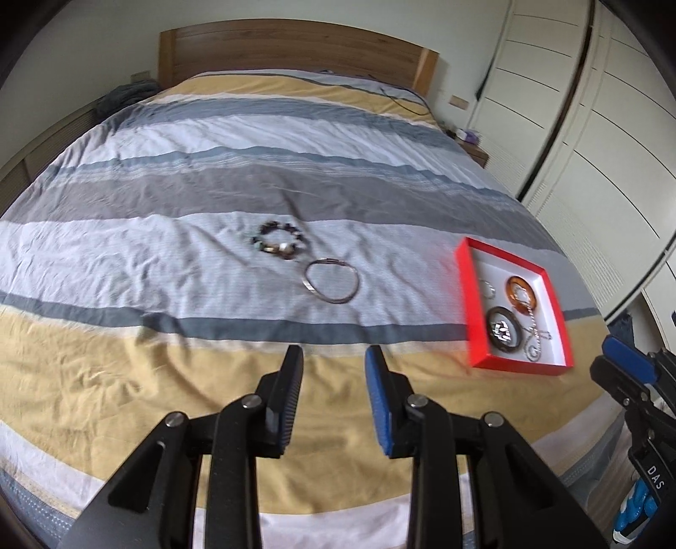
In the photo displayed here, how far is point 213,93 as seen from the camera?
0.88 meters

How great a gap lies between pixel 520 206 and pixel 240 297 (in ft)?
2.69

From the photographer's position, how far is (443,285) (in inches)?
13.48

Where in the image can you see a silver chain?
(534, 325)

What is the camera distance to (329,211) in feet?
1.31

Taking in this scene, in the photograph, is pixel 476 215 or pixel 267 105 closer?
pixel 476 215

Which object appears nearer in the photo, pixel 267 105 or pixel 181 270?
pixel 181 270

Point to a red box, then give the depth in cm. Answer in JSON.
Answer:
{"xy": [467, 304], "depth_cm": 32.3}

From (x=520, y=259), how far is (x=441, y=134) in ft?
3.14

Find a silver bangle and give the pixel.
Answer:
[307, 282]

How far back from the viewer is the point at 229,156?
0.47 m

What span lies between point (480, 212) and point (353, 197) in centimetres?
31.5

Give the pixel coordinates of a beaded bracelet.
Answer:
[281,241]

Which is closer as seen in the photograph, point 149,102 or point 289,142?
point 289,142

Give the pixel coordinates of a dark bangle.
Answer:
(490,321)

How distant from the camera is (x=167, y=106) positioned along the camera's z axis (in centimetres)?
76.5

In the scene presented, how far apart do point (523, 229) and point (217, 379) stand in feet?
2.36

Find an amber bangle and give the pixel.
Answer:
(509, 292)

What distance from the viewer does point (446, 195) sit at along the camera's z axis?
20.84 inches

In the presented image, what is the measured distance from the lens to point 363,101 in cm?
107.6

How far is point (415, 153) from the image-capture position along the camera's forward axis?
2.294ft

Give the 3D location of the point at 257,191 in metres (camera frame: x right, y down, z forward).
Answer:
(-0.125, -0.151, 0.393)

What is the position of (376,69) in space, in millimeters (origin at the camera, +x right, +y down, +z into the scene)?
(270, -1382, 1235)
